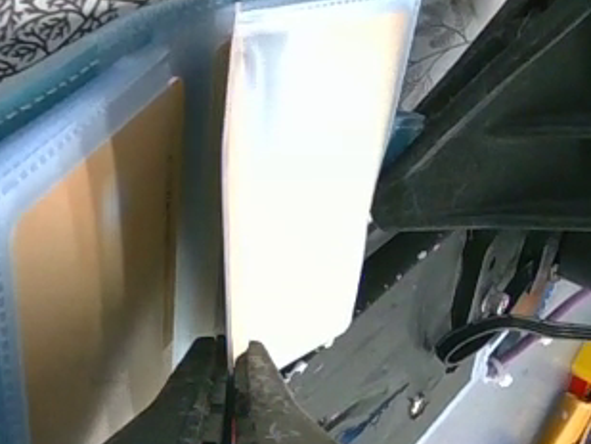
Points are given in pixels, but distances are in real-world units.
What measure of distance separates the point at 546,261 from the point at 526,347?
0.130m

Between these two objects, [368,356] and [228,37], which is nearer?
[228,37]

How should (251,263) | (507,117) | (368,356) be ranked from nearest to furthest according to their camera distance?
1. (251,263)
2. (507,117)
3. (368,356)

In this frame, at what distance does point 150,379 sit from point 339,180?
6.3 centimetres

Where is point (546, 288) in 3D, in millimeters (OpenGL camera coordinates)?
(118, -32, -398)

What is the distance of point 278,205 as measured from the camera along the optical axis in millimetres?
172

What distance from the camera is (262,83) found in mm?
146

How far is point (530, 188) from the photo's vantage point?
20.9 centimetres

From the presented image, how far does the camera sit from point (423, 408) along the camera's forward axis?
1.116 feet

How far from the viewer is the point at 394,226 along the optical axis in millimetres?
211

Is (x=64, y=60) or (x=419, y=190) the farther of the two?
(x=419, y=190)

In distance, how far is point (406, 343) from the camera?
1.023 ft

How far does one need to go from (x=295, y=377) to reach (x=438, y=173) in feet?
0.256

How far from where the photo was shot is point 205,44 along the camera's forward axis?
0.142m

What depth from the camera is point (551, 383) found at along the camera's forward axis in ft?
2.051

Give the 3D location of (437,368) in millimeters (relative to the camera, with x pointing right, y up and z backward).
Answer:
(59, -62, -349)

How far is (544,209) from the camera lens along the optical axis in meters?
0.207

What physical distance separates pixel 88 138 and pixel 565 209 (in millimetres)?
135

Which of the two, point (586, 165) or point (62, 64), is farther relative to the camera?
point (586, 165)

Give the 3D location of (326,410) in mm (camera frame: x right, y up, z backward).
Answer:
(10, -64, -277)

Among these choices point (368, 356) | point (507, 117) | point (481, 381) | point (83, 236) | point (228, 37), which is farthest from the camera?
point (481, 381)

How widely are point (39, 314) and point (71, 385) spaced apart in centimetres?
1.8

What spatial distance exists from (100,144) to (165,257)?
0.120ft
